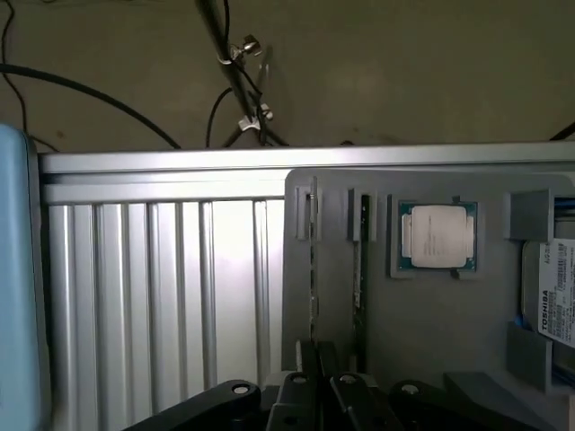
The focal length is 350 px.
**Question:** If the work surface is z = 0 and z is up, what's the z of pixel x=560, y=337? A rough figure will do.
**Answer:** 53 millimetres

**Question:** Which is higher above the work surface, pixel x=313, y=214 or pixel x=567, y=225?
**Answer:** pixel x=567, y=225

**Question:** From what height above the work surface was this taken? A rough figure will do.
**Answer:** 260 millimetres

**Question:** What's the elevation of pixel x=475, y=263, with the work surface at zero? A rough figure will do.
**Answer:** 21 millimetres

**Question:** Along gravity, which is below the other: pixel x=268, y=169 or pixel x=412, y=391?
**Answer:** pixel x=268, y=169

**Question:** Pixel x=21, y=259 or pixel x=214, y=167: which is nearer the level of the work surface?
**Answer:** pixel x=214, y=167

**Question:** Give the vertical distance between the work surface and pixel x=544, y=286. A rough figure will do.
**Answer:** 39 millimetres

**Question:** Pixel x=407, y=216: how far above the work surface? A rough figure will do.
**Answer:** 22 millimetres

